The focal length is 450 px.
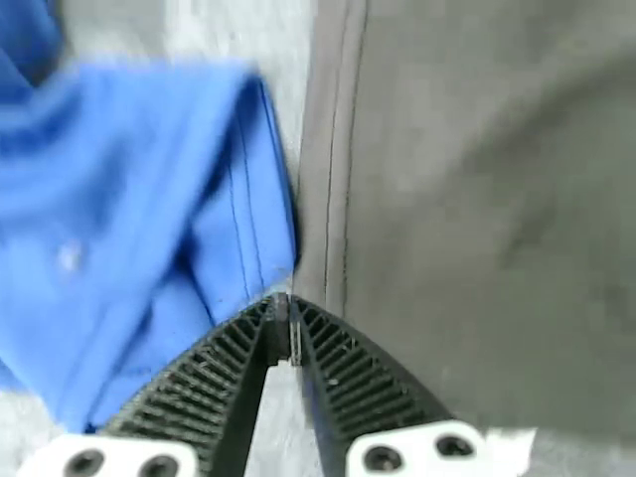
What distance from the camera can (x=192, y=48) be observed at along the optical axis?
0.17m

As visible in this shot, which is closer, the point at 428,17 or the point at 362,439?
the point at 362,439

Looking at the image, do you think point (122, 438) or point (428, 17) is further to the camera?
point (428, 17)

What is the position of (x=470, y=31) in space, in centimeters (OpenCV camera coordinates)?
(5.7, -7.1, 15.9)

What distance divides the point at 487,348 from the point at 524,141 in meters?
0.07

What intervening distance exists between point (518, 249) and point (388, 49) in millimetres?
85

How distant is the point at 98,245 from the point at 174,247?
0.080 feet

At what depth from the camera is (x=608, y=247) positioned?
6.31 inches

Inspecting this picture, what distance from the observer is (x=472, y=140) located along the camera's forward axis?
0.16 metres

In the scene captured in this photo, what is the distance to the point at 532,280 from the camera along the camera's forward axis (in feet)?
0.53

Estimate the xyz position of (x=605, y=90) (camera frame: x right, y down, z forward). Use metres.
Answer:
(0.105, -0.050, 0.158)

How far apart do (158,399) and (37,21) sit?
0.14m

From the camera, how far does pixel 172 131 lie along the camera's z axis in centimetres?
14.6

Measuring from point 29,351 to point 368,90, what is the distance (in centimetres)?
14.3

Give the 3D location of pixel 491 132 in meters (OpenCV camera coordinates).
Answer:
(0.065, -0.035, 0.159)

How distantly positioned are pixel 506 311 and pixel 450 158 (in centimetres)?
5.8

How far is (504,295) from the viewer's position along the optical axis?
0.16 meters

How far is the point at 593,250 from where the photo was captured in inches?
6.34

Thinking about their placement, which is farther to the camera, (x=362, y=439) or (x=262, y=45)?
(x=262, y=45)

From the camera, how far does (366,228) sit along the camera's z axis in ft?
0.54

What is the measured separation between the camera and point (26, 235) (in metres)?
0.14
